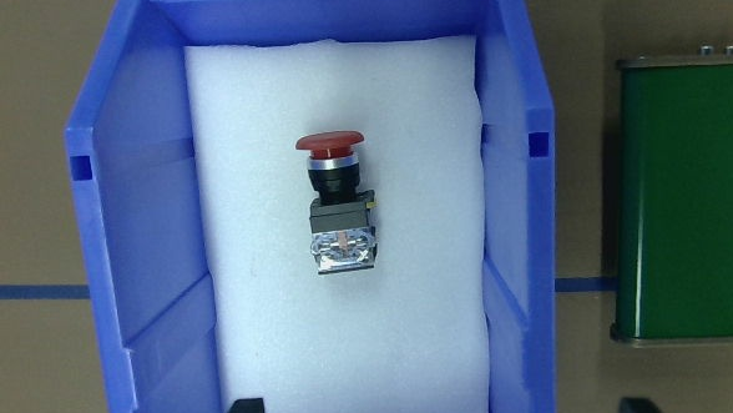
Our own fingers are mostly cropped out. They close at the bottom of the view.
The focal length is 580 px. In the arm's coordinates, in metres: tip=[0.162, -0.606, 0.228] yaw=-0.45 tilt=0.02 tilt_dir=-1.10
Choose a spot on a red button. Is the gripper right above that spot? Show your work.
Red button: at (333, 144)
Where the gripper would land: (420, 255)
Gap right in the image ≈ -0.046 m
Gap up in the image ≈ 0.071 m
Image right, in the arm's axes = (cos(yaw), sin(yaw)) = (cos(-0.45), sin(-0.45)) = (0.900, -0.435)
Image up, in the arm's axes = (-sin(yaw), cos(yaw)) = (0.435, 0.900)
Move = gap right · image right + gap up · image up = -0.046 · (0.900, -0.435) + 0.071 · (0.435, 0.900) = (-0.011, 0.084) m
Goal = tip + move = (0.162, -0.606) + (-0.011, 0.084) = (0.151, -0.522) m
Length of the move = √((-0.011)² + 0.084²) = 0.085 m
Lined up (within 0.02 m)? 0.085 ≥ 0.02, so no
